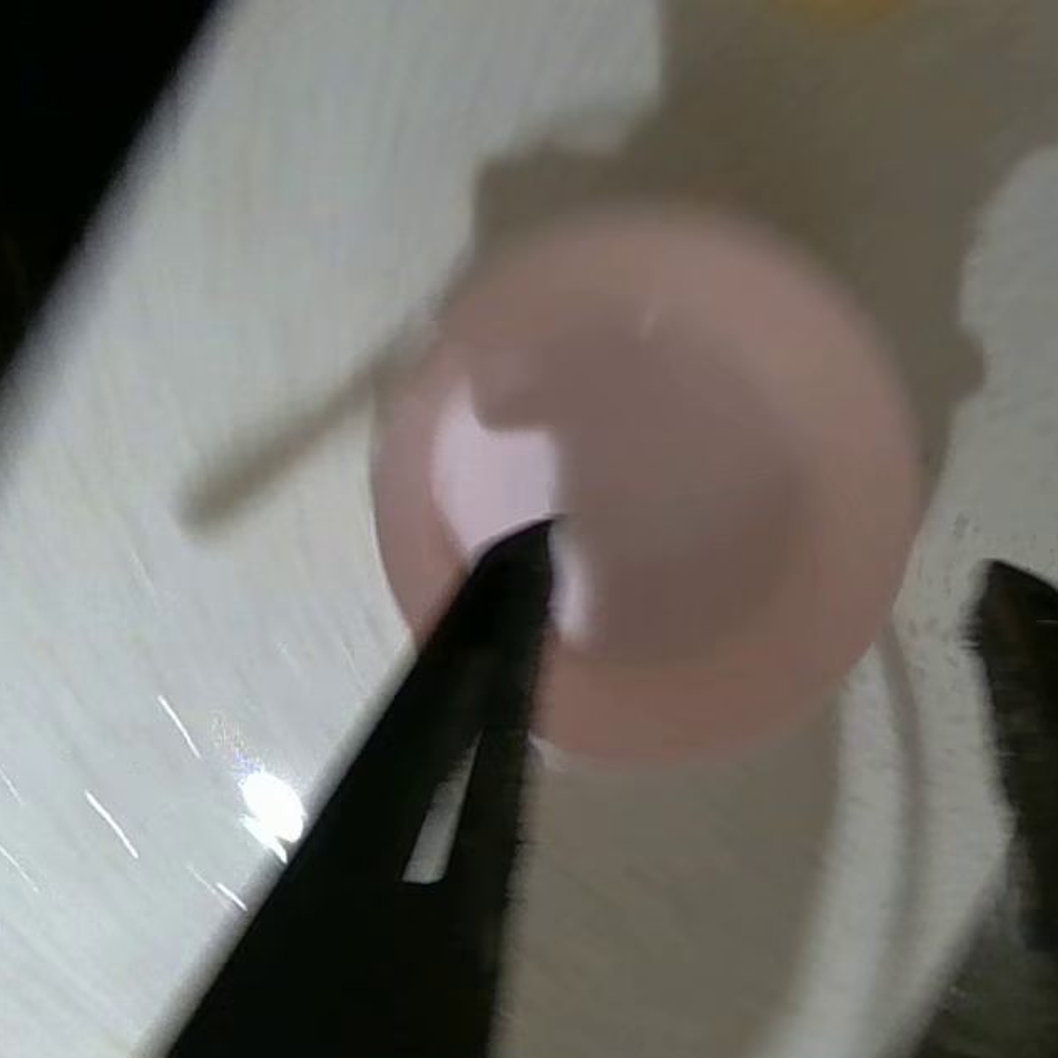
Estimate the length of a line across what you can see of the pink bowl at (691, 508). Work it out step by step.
Actual size ≈ 13.9 cm
Edges: (436, 313), (869, 644)
Size in pixels = √((869 − 436)² + (644 − 313)²) = 545 px
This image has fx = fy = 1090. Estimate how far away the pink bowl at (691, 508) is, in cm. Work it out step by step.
Depth = focal length × actual size ÷ size in pixels = 1090 × 13.9 ÷ 545 = 27.8 cm
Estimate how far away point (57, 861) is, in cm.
27.1
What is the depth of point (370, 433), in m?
0.271
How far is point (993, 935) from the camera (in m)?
0.327
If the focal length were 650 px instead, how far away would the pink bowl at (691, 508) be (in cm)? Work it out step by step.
Depth = focal length × actual size ÷ size in pixels = 650 × 13.9 ÷ 545 = 16.6 cm
